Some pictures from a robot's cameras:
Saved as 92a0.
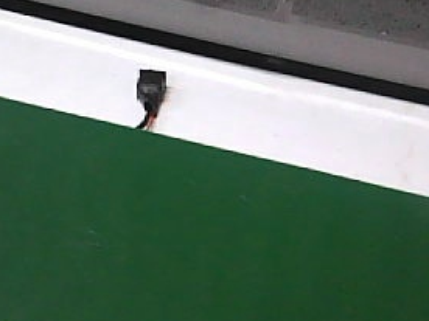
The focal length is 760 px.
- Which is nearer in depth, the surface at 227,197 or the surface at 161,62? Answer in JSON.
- {"estimate": "surface at 227,197"}
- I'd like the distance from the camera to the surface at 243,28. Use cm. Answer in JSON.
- {"estimate_cm": 58.8}
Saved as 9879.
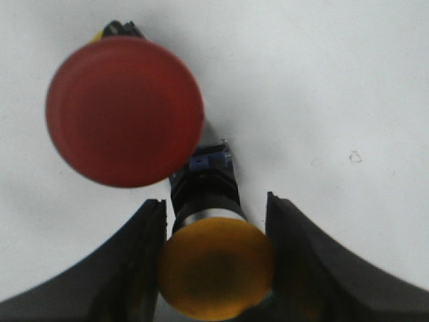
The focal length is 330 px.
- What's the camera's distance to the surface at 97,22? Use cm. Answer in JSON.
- {"estimate_cm": 14.1}
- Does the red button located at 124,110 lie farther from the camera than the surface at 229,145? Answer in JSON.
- {"estimate": false}
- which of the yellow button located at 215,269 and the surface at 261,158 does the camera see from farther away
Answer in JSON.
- {"estimate": "surface at 261,158"}
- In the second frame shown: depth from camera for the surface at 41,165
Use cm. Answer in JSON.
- {"estimate_cm": 15.6}
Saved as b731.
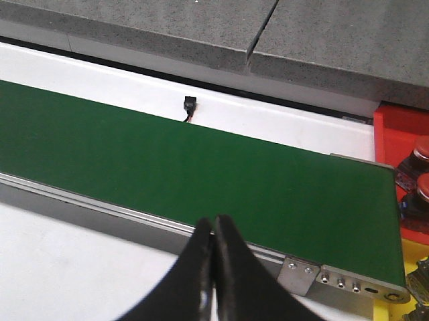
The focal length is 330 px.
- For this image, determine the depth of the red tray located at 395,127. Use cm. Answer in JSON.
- {"estimate_cm": 54.2}
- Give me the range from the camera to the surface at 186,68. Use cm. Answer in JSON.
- {"estimate_cm": 59.7}
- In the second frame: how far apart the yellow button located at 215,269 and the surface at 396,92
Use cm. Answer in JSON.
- {"estimate_cm": 14.3}
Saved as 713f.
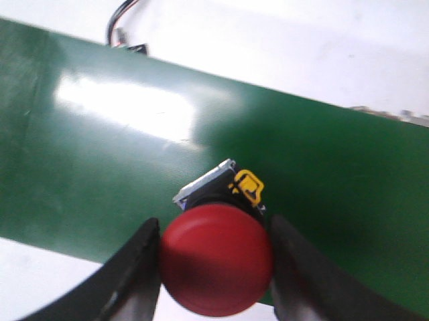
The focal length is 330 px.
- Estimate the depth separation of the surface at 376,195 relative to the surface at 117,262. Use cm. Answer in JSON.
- {"estimate_cm": 14.5}
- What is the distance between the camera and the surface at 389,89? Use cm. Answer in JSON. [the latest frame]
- {"estimate_cm": 29.4}
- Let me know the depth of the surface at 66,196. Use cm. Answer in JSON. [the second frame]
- {"estimate_cm": 16.4}
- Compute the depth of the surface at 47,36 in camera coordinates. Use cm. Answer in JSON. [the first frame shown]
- {"estimate_cm": 62.2}
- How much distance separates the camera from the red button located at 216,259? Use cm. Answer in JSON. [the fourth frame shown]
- {"estimate_cm": 9.9}
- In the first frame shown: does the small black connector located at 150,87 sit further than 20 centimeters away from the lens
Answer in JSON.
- {"estimate": true}
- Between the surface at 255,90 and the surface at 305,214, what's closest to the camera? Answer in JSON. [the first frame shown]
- {"estimate": "surface at 305,214"}
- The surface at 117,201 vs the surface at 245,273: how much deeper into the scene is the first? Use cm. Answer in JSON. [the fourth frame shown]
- {"estimate_cm": 13.3}
